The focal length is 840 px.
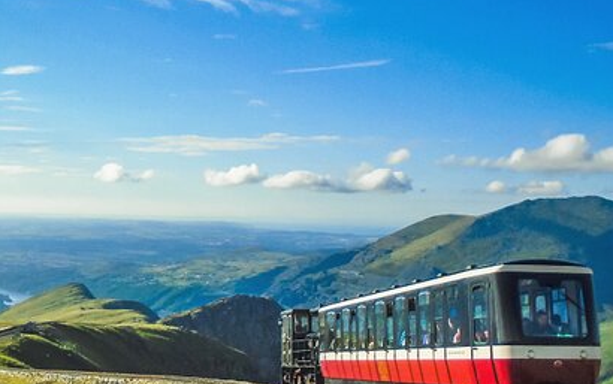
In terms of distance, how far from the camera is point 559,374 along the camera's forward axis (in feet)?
104

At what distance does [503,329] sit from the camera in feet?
104

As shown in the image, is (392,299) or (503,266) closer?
(503,266)

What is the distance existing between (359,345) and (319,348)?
9.73 meters

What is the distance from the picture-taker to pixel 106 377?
2925 inches

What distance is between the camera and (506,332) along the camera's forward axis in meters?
31.7

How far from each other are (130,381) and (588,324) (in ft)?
142

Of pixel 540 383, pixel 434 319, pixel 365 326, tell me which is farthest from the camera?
pixel 365 326

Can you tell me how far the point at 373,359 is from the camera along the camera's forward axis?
44.6 metres

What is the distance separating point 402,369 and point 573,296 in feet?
34.2

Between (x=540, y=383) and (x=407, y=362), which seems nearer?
(x=540, y=383)

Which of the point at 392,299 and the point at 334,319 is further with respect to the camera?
the point at 334,319

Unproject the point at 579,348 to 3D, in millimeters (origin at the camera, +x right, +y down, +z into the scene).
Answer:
(10134, 5899, 32070)

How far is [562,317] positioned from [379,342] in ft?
43.0

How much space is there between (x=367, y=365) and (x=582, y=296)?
15.5 meters

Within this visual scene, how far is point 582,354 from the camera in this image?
105 feet

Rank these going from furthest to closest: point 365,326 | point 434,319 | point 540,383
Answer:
1. point 365,326
2. point 434,319
3. point 540,383

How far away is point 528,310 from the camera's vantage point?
32.1 metres

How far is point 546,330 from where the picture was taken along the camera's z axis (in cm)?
3205

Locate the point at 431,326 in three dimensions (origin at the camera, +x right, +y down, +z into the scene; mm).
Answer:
(5490, 5987, 37468)

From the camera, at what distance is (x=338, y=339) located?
51.1m

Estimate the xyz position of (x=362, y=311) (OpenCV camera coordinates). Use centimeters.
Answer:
(309, 668, 4673)

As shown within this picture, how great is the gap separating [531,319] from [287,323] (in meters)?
36.9
